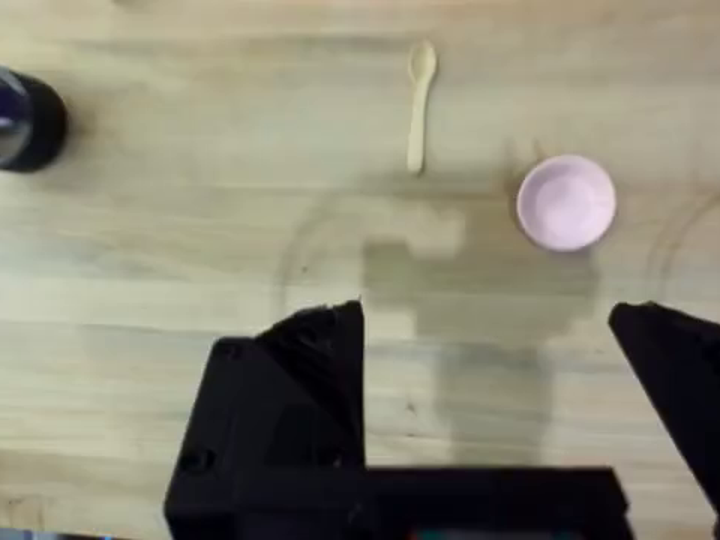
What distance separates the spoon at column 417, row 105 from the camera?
47.9 centimetres
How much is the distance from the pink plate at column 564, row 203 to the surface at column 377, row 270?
17.1 centimetres
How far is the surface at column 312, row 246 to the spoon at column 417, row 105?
15.6 centimetres
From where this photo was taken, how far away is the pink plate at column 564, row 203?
46.1 centimetres
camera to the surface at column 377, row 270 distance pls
49.4 centimetres
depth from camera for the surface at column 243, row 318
51.6 centimetres
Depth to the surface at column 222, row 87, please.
50.3 centimetres
